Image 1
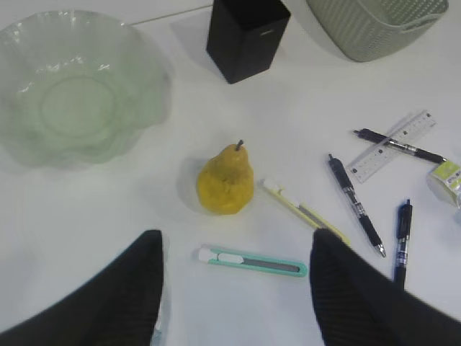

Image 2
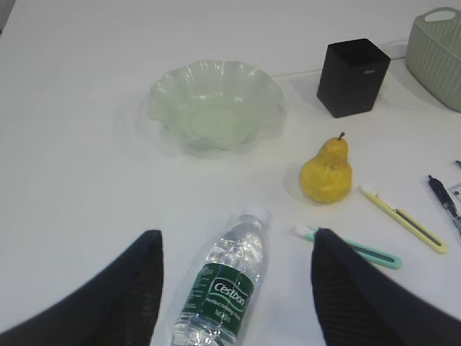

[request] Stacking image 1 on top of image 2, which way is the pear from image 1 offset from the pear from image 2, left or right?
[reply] left
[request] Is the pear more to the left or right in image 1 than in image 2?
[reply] left
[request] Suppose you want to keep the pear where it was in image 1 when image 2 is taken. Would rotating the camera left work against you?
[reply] yes
